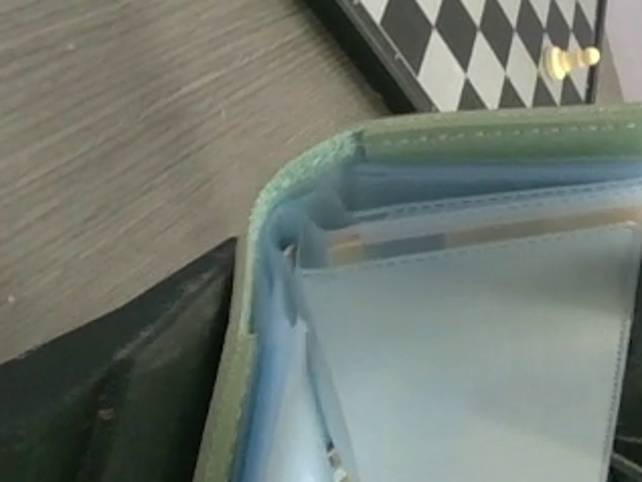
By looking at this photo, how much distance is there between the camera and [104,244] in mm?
282

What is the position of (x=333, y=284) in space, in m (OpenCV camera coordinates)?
(0.002, 0.007, 0.141)

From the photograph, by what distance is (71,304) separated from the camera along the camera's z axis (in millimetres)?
272

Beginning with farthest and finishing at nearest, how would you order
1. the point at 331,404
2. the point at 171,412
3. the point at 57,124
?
the point at 57,124
the point at 331,404
the point at 171,412

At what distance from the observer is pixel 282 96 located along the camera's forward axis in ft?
1.166

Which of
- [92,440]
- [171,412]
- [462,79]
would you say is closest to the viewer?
[92,440]

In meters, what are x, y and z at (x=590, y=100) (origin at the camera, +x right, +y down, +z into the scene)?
(0.193, -0.100, 0.602)

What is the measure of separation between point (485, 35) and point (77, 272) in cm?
27.8

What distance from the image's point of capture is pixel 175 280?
126 mm

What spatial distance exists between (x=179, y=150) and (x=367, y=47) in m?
0.108

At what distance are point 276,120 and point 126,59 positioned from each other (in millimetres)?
74

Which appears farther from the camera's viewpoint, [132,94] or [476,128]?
[132,94]

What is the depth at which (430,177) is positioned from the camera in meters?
0.137

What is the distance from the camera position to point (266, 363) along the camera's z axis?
135 millimetres

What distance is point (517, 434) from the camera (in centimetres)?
16.8

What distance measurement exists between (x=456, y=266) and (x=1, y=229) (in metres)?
0.160

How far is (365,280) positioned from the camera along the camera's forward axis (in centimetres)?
14.0

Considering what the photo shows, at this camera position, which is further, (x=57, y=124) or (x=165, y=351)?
(x=57, y=124)

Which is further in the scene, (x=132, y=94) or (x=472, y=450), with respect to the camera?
(x=132, y=94)

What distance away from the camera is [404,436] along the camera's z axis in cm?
16.7

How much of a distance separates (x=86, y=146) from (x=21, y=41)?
0.119 ft

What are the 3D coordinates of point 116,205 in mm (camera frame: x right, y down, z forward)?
(-62, -12, 287)

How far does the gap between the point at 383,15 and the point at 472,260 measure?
0.882 feet
